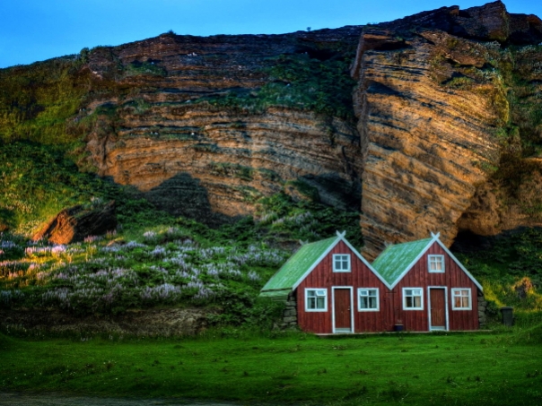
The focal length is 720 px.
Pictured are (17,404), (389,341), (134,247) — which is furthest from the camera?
(134,247)

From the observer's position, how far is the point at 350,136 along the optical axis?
69.1 metres

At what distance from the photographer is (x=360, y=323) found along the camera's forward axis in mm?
41992

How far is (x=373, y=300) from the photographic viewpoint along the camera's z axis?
1671 inches

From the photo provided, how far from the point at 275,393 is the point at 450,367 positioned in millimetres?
6122

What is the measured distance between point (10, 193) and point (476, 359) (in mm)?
51990

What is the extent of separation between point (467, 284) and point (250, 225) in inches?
928

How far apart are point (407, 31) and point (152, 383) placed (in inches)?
1969

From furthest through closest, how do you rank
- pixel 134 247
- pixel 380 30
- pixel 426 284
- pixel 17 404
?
pixel 380 30 → pixel 134 247 → pixel 426 284 → pixel 17 404

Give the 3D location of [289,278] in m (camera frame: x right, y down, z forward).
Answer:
(1.11, 4.56, 43.42)

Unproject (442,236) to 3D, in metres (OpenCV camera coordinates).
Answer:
(13.04, 2.52, 54.20)

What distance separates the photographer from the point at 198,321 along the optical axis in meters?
38.4

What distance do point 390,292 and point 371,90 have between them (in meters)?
22.8

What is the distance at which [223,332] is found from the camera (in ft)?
124

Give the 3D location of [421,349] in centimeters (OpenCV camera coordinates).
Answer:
(636, 622, 3023)

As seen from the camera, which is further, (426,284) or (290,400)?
(426,284)

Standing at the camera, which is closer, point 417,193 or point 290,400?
point 290,400

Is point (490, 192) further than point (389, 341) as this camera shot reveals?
Yes

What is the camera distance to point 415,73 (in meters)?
59.4

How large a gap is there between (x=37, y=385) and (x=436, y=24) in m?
55.3

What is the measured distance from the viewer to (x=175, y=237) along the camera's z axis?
57.9 m

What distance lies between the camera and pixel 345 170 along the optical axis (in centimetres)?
6743

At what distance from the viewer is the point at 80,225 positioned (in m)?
55.8
